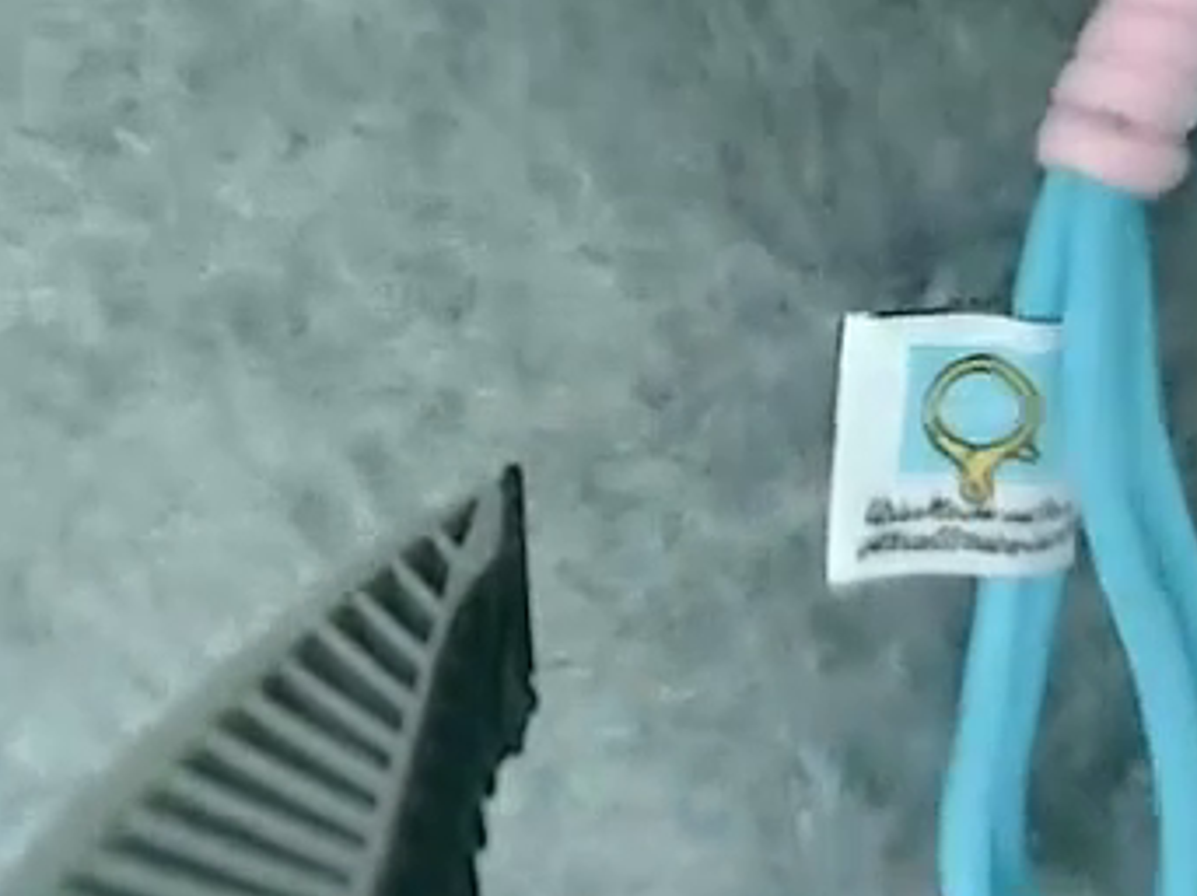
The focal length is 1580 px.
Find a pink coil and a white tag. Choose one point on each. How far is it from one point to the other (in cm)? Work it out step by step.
Pink coil: pixel (1174, 22), depth ≈ 15.4 cm
White tag: pixel (946, 484), depth ≈ 17.3 cm
Gap across the image ≈ 5.1 cm
Depth gap = 17.3 − 15.4 = 1.9 cm
Straight-line distance = √(gap across the image² + depth gap²) = √(5.1² + 1.9²) = 5.4 cm
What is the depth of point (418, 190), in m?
0.169
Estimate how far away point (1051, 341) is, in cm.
16.7
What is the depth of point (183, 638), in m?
0.180
